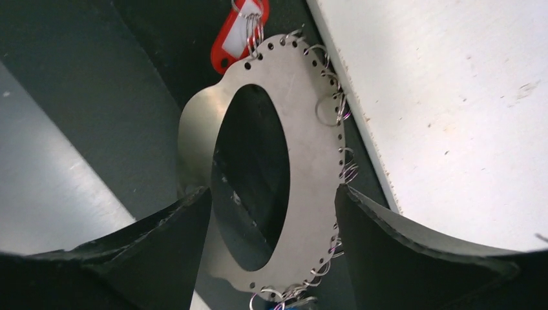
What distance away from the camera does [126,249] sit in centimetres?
6.9

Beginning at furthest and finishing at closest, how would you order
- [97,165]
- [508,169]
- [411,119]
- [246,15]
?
[508,169] → [411,119] → [97,165] → [246,15]

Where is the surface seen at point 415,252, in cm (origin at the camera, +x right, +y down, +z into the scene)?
(3.4, 2.3, 6.7)

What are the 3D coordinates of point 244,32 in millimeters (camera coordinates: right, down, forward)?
(-16, -68, 151)

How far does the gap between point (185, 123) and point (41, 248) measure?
0.137 metres

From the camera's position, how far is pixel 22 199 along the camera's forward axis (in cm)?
17.1

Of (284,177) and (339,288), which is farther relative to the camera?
(339,288)

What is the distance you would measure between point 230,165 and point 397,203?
13.1 cm

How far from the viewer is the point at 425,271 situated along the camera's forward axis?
0.062m

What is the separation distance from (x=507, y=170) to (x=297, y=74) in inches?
7.33

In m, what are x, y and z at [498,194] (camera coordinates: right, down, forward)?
(0.182, 0.030, 0.224)

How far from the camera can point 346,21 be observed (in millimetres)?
164

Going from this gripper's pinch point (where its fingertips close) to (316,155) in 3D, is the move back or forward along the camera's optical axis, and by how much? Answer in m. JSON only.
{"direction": "forward", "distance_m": 0.041}

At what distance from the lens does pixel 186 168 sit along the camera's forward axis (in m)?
0.154

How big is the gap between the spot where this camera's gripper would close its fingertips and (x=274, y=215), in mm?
56

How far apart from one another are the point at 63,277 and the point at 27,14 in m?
0.160

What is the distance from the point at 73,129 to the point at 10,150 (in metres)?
0.038

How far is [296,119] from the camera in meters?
0.180

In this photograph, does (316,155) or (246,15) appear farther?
(316,155)

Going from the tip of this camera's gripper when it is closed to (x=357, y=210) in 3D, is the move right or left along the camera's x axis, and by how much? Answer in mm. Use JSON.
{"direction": "right", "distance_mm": 35}

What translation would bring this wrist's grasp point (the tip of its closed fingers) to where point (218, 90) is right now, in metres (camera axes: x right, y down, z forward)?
(-0.029, -0.054, 0.001)

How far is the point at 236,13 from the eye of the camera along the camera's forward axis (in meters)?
0.147

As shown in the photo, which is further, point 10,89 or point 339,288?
point 339,288

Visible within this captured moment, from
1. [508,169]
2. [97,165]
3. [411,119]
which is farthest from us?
[508,169]

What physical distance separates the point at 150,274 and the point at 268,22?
0.468 feet

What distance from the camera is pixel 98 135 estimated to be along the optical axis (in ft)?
0.541

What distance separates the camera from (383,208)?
10.6 cm
